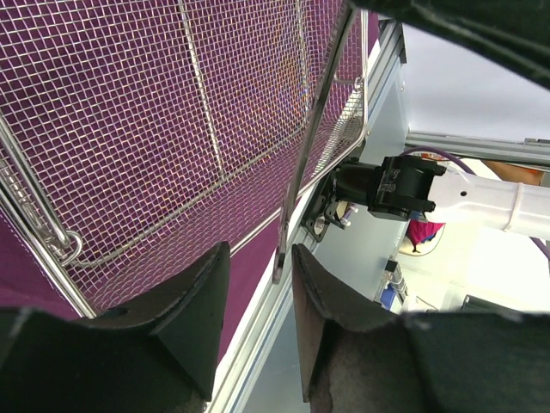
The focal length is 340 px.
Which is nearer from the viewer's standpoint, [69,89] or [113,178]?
[69,89]

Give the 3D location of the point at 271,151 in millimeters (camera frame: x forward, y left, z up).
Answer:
(374, 1, 65)

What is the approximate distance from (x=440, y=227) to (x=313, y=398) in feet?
5.085

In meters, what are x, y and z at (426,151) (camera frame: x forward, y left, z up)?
(0.709, -0.324, 0.125)

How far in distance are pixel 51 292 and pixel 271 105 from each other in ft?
0.843

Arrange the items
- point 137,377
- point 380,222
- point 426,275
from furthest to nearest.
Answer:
point 426,275 > point 380,222 > point 137,377

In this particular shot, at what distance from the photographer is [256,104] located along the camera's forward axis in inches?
13.28

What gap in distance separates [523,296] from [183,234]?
196.4 centimetres

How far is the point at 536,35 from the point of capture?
0.066m

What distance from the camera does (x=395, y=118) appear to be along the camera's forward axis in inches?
27.20

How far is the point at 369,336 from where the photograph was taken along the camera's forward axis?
0.123ft

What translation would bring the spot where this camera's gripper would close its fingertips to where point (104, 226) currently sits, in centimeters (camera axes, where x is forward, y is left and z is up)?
(8.8, 11.4, 0.6)

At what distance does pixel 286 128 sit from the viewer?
387 millimetres

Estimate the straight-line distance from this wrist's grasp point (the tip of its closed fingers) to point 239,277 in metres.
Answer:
0.243

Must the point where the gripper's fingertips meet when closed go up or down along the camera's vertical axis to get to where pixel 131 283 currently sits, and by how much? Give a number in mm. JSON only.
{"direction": "down", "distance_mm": 40}

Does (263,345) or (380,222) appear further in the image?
(380,222)

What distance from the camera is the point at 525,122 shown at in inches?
24.92

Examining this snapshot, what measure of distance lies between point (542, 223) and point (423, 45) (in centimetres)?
39.9

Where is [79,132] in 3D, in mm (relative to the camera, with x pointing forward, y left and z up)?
(212, 122, 49)

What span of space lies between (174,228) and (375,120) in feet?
1.465

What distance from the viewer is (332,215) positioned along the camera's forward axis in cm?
52.6

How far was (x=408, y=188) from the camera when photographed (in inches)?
16.47

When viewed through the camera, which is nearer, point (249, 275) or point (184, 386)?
point (184, 386)

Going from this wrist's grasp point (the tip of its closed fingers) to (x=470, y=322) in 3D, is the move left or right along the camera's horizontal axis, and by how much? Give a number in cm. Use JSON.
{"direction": "right", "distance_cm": 2.4}

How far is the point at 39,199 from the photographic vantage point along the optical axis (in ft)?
0.476

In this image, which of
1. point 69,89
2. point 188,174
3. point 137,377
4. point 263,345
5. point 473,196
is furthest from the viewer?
point 263,345

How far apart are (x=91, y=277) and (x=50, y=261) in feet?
0.319
